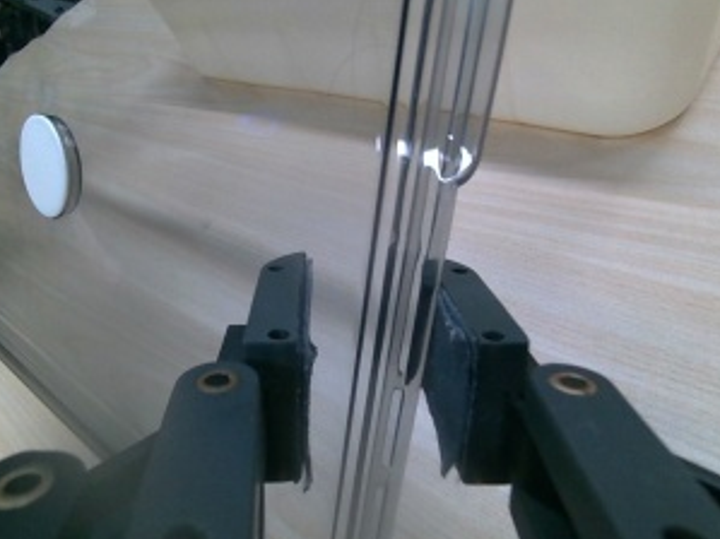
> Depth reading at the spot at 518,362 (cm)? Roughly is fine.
~8 centimetres
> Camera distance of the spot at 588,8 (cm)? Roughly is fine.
~16 centimetres
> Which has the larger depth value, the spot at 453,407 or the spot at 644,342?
the spot at 644,342
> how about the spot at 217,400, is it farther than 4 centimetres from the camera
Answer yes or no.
yes
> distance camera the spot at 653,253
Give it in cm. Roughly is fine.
~18 centimetres
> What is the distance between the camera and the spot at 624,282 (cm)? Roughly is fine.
~17 centimetres
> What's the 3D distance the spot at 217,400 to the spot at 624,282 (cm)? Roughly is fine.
~15 centimetres
